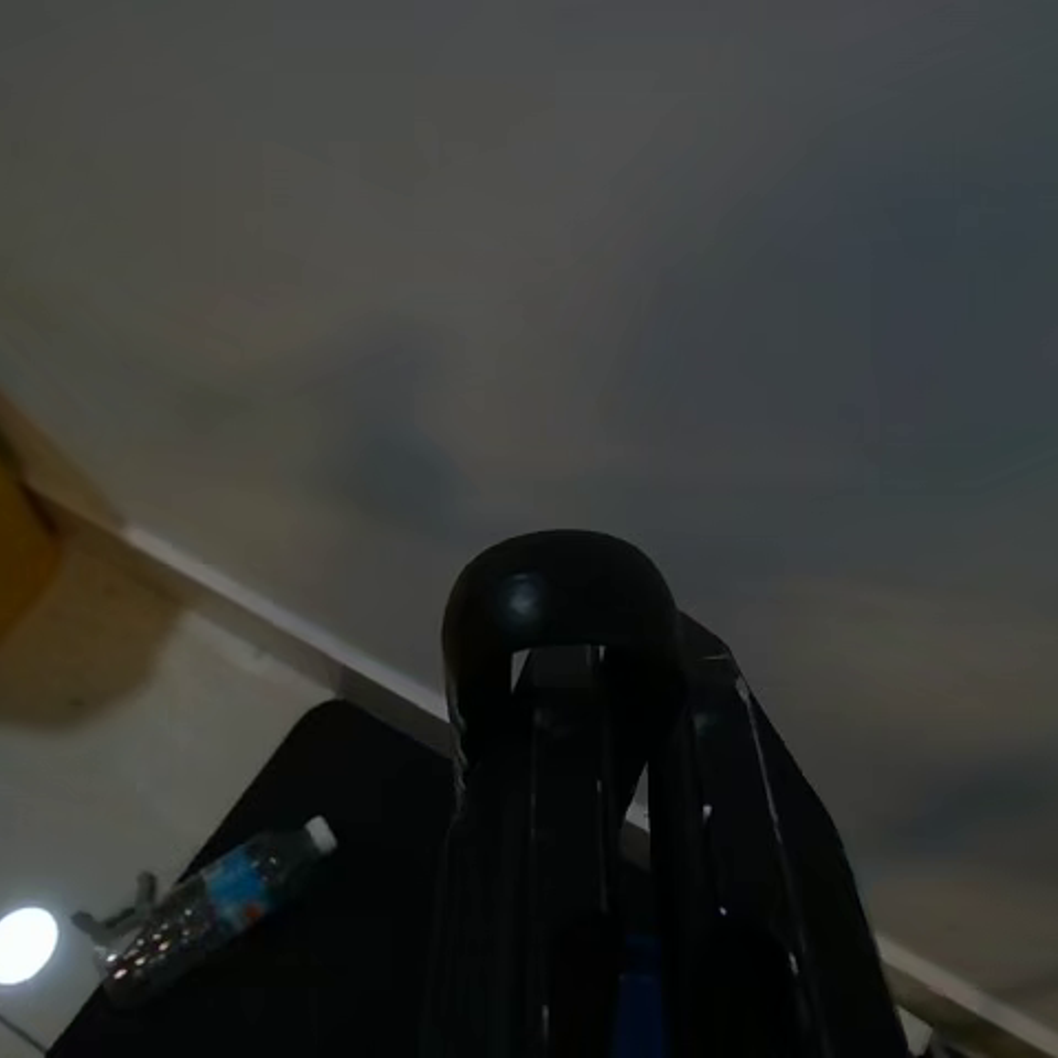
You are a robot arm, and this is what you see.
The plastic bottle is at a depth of 665 mm.
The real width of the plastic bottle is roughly 56 mm.
